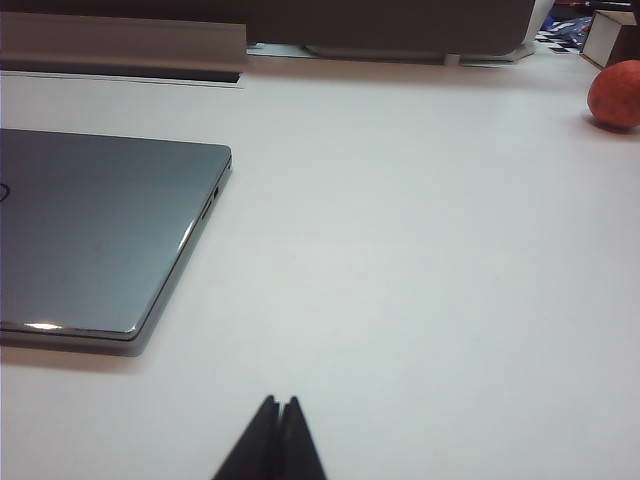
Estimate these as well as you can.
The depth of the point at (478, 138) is 0.50 metres.
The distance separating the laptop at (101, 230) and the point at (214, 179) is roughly 0.10 metres.
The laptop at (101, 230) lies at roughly 0.31 metres from the camera.
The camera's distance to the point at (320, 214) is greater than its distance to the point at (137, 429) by 0.15 metres.
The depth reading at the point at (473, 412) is 0.23 metres.
